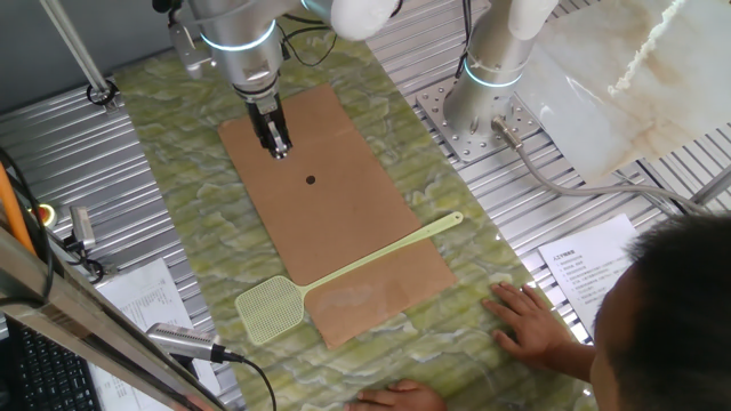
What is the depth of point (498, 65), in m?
1.037
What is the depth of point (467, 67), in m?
1.100
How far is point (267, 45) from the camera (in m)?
0.705
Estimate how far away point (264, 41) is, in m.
0.694
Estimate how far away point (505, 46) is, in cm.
99.2
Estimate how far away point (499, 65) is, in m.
1.037
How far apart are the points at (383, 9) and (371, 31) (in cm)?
3.0
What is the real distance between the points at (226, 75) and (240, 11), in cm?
12.5
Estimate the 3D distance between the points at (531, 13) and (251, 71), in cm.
50.4
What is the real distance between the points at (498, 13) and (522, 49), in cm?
9.9
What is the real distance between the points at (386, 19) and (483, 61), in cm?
44.1
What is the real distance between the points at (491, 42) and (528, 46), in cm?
7.3
